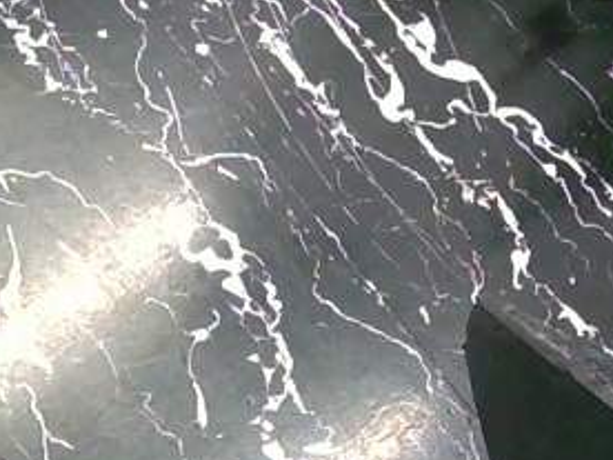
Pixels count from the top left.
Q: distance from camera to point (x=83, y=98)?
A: It's roughly 39.2 cm from the lens.
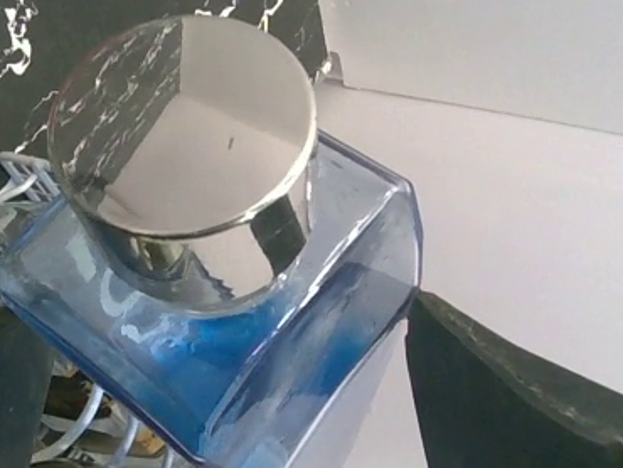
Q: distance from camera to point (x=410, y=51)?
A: It's roughly 60.4 cm from the lens.
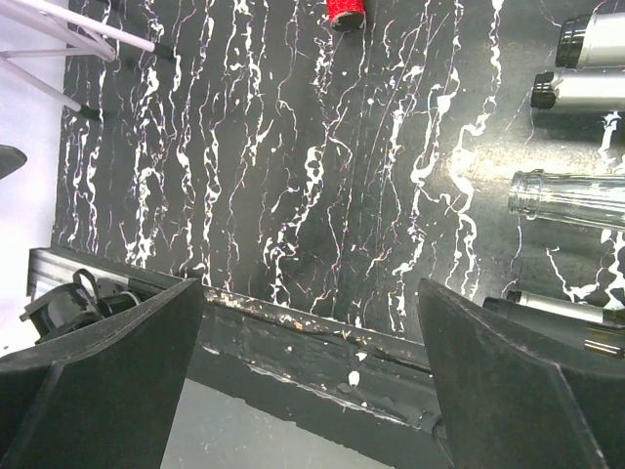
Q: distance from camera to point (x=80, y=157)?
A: It's roughly 67.6 cm from the lens.
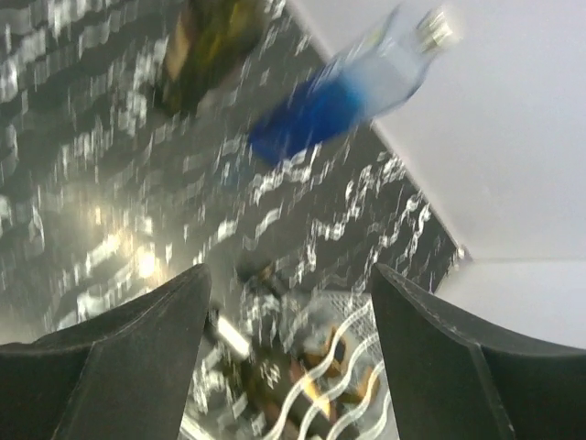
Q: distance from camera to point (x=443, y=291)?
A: It's roughly 71.5 cm from the lens.
